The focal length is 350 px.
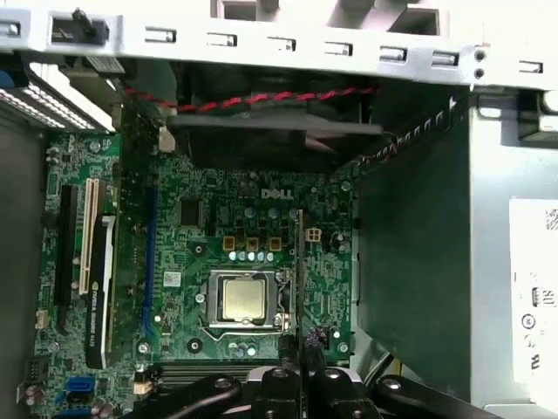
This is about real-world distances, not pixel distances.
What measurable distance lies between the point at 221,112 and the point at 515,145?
0.130 metres

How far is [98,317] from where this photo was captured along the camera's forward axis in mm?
198

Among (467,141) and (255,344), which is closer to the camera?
(467,141)

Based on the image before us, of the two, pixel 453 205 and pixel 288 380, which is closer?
pixel 288 380

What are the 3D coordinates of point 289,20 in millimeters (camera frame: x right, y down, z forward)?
(10, -171, 303)

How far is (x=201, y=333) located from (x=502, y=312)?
8.13 inches

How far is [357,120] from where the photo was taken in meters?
0.148

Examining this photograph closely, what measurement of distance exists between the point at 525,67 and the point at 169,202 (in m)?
0.238

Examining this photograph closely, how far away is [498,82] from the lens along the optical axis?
13.9 cm

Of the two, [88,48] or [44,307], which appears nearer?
[88,48]

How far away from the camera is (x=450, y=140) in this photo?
0.165 meters

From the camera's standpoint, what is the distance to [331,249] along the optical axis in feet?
0.940

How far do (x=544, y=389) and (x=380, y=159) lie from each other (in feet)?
0.532

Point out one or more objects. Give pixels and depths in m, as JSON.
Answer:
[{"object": "CPU socket", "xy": [241, 299], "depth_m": 0.270}, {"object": "motherboard", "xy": [261, 204], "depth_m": 0.283}]

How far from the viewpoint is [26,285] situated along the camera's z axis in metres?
0.255

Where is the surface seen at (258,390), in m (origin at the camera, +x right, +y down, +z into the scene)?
(-0.006, 0.054, 0.104)

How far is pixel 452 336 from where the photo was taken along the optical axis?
158 mm

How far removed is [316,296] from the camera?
283 millimetres
